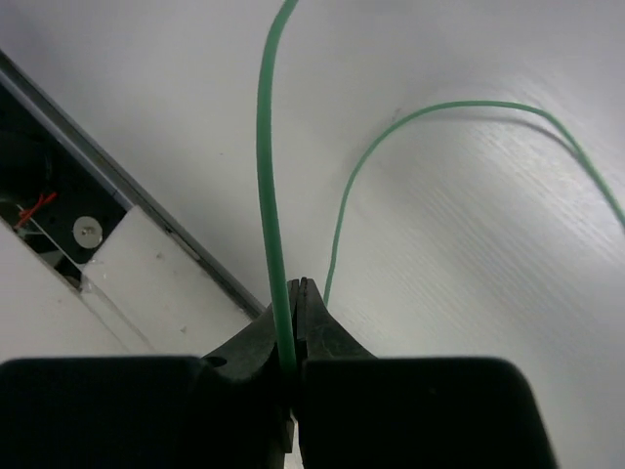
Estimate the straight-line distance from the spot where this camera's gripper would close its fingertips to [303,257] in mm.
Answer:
167

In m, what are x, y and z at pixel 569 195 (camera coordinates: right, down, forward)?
(0.182, -0.030, 0.273)

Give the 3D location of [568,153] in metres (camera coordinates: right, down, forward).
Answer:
(0.180, -0.059, 0.270)

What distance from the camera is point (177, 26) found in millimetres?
312

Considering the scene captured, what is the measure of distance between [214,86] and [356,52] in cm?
11.7

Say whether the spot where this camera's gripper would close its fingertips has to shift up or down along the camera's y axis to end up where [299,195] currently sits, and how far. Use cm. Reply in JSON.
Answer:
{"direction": "up", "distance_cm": 5.2}

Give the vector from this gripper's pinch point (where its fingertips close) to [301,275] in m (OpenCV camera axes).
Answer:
(-0.006, 0.012, 0.169)

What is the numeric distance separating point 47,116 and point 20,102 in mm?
32

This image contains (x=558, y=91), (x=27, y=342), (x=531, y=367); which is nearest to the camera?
(x=558, y=91)

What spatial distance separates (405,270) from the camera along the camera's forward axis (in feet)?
0.989

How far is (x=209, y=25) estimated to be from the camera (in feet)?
1.008

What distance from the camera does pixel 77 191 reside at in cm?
34.5

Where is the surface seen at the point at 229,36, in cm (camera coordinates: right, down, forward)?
(-6.7, -16.0, 30.5)

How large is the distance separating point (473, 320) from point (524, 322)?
0.037 metres

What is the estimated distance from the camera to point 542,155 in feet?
0.896

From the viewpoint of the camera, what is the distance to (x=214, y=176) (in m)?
0.322

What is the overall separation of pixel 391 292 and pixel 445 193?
0.087m

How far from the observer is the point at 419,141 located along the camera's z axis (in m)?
0.288

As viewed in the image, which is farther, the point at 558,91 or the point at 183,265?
the point at 183,265

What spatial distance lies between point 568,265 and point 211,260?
28.0cm

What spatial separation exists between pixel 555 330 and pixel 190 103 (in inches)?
13.26

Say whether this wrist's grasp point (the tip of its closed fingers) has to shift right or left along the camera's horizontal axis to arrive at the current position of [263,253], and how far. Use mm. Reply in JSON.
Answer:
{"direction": "left", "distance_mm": 37}

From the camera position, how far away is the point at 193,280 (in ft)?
1.104

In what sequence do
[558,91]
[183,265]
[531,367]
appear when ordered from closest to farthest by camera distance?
[558,91] → [531,367] → [183,265]

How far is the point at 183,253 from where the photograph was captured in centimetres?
33.5

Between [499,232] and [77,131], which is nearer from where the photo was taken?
[499,232]
